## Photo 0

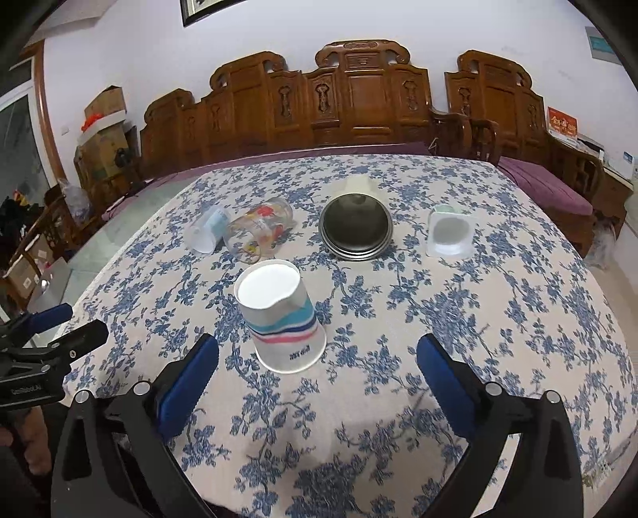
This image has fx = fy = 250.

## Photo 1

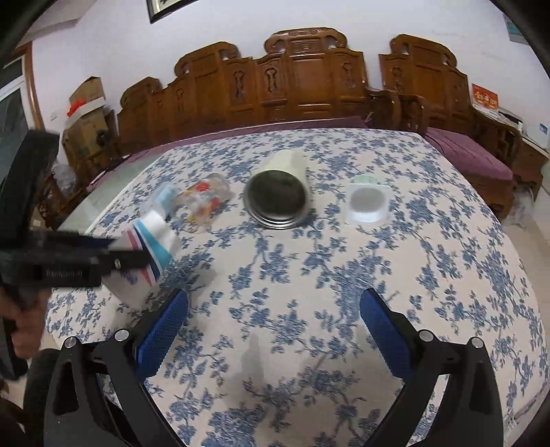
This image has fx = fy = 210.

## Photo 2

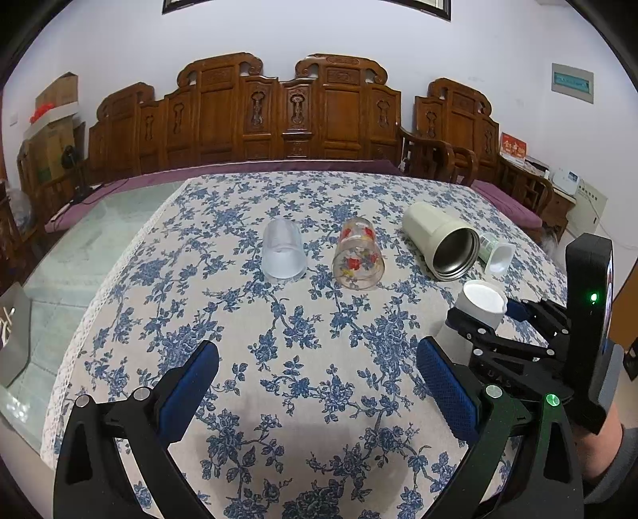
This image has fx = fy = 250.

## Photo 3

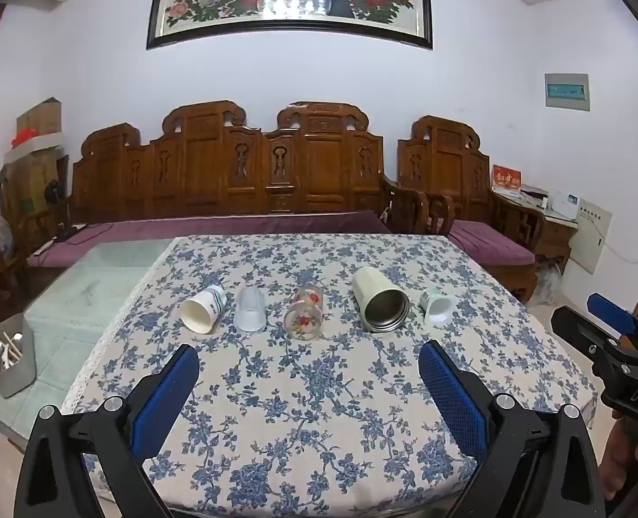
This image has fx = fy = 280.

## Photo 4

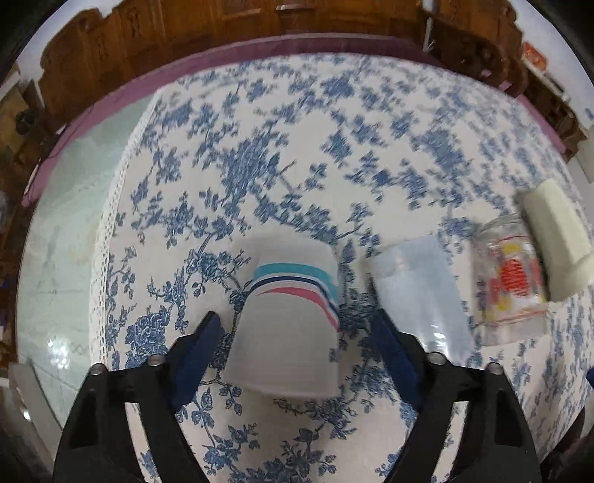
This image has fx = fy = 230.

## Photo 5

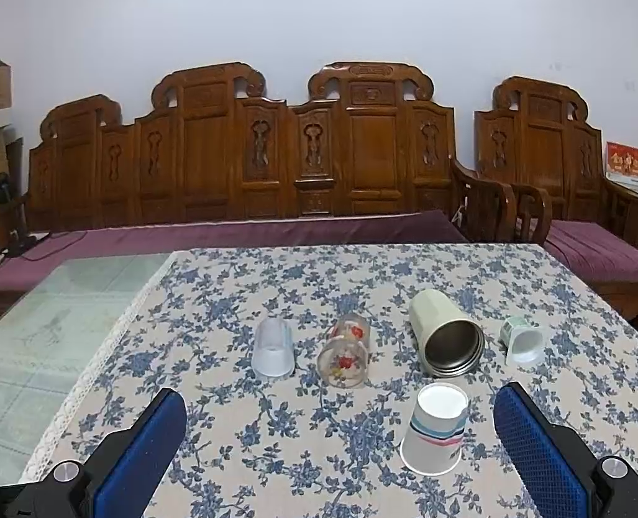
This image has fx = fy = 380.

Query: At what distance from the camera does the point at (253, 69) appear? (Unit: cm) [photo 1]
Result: 106.9 cm.
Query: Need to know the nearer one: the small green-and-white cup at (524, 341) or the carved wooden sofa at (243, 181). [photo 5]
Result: The small green-and-white cup.
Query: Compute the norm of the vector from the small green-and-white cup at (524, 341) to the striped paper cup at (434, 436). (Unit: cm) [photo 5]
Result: 25.6 cm.
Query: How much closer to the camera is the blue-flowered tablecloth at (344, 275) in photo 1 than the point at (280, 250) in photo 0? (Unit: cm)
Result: 12.4 cm.
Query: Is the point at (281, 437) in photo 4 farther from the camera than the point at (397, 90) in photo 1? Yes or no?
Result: No.
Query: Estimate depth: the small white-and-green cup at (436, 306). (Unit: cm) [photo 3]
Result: 50.9 cm.
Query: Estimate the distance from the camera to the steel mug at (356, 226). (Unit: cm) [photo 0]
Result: 32.3 cm.
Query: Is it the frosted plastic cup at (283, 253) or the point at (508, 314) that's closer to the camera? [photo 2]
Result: The point at (508, 314).
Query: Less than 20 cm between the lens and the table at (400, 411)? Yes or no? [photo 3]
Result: No.
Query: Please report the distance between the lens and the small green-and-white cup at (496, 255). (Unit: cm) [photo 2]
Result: 35.1 cm.
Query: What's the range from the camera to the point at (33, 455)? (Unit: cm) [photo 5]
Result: 34.3 cm.
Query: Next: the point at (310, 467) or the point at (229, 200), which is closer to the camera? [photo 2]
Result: The point at (310, 467).
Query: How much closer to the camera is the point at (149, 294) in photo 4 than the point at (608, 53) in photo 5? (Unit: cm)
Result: 114.4 cm.
